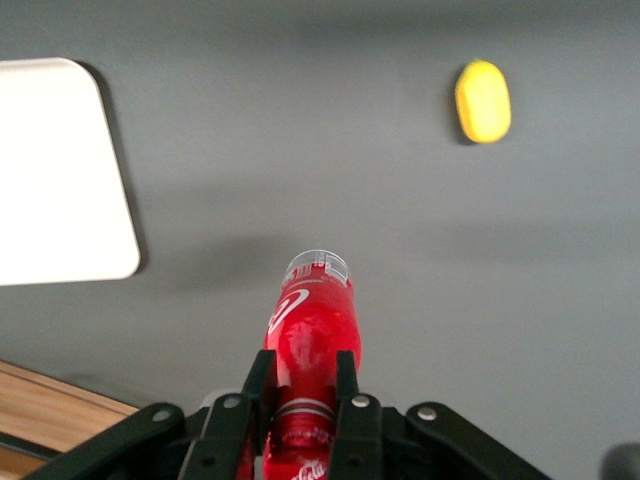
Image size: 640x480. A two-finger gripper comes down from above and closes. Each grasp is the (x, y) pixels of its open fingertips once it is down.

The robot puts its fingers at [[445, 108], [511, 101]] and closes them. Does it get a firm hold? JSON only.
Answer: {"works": true}

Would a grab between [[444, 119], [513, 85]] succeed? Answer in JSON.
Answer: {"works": true}

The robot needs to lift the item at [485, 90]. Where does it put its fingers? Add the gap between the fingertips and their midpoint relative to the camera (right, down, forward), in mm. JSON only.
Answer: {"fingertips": [[447, 110], [508, 95]], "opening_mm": 69, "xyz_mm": [171, -153, 426]}

